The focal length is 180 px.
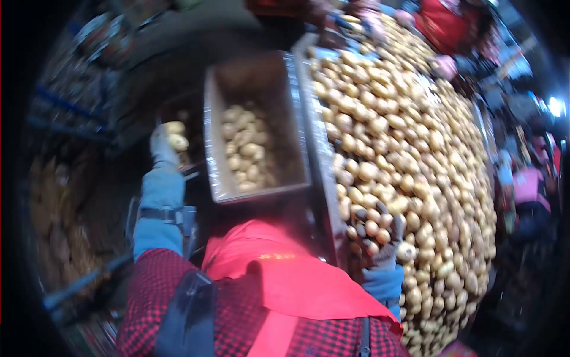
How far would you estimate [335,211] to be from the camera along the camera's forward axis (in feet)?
1.385

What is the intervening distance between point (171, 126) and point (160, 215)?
23.4cm

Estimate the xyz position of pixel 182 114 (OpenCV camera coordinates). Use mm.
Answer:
(-431, -265, 569)

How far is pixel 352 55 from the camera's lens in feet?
1.594

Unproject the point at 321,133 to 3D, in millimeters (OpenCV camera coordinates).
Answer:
(64, -120, 426)

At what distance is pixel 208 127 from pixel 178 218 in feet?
0.796

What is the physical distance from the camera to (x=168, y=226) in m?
0.295

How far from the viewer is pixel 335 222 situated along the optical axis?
41.7 centimetres

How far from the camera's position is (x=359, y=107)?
1.409 ft

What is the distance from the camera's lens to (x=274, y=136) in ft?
2.154

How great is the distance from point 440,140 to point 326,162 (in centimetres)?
43.9

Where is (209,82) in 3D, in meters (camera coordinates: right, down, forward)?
(-0.242, -0.287, 0.420)

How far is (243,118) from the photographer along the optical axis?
58.8cm

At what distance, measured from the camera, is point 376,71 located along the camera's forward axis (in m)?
0.439

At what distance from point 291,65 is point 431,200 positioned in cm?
53.2

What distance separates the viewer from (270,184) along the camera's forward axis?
2.015 ft

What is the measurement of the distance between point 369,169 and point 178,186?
46.4 cm
